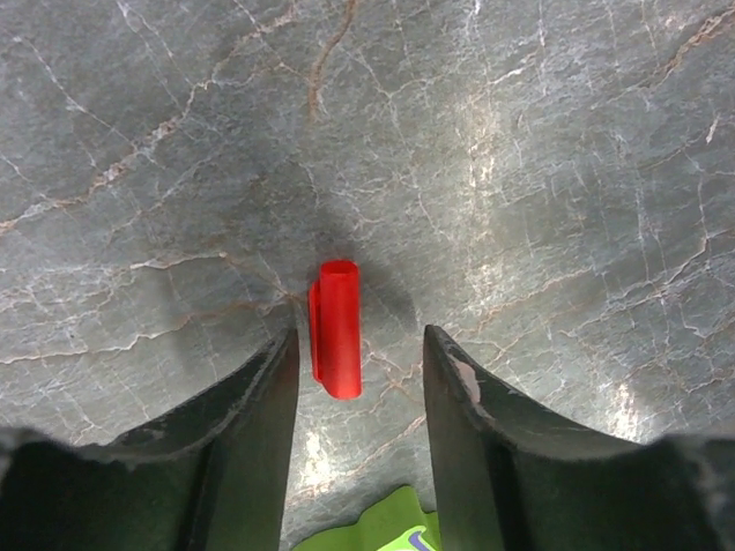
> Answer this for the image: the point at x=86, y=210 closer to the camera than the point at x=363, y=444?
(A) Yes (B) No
A
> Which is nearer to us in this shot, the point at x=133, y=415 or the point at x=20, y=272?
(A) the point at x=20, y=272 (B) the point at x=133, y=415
A
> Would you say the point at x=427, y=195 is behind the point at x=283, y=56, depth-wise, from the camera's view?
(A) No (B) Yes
B
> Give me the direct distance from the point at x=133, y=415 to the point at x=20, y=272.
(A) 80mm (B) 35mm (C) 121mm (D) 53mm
D
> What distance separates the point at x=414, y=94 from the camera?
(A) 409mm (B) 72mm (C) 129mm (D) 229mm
C
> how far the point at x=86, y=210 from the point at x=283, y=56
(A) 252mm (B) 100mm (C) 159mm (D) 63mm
D
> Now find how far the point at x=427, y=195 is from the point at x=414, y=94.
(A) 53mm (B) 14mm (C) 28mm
C
